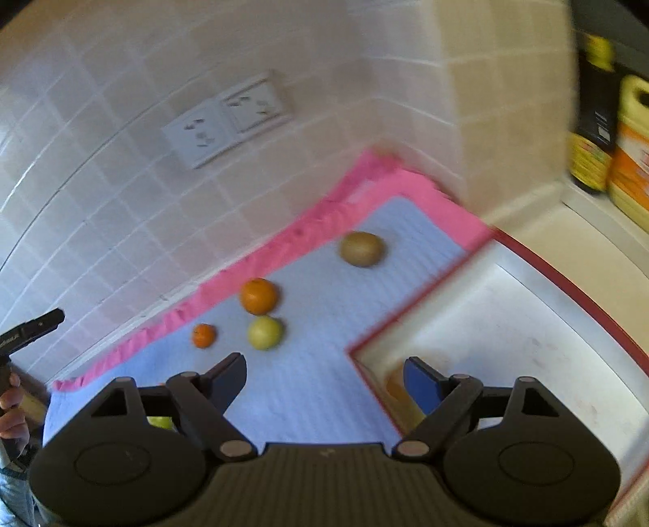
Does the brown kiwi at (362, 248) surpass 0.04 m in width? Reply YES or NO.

YES.

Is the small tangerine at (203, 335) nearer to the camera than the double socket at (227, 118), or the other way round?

The double socket, by the look of it.

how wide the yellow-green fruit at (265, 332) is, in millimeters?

Roughly 48 mm.

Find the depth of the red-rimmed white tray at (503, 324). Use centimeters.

Roughly 30.3 cm.

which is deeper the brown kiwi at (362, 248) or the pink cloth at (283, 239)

The pink cloth is deeper.

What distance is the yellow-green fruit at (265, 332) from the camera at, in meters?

Around 0.396 m.

